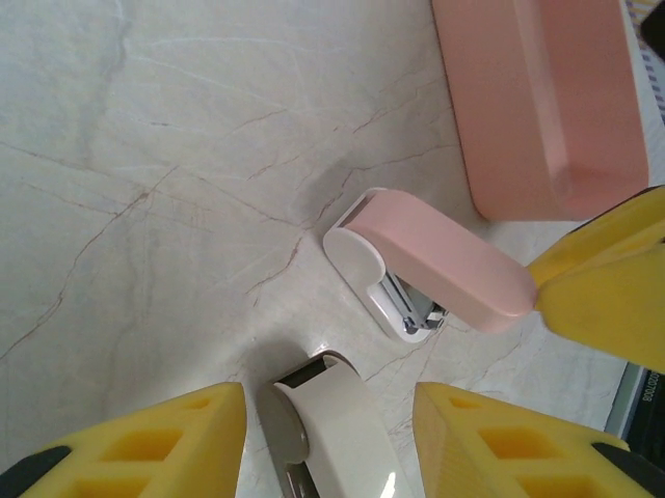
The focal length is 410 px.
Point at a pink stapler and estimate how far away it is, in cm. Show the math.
Location: (414, 265)
Edges: (336, 223), (502, 330)
Span in pixels = √((502 − 336)² + (330 − 223)²) = 197 px
True span ≈ 6.7 cm
Depth = focal length × true span / span in pixels = 410 × 6.7 / 197 = 13.9 cm
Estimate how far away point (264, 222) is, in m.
0.14
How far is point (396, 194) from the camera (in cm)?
14.6
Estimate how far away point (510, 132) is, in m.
0.19
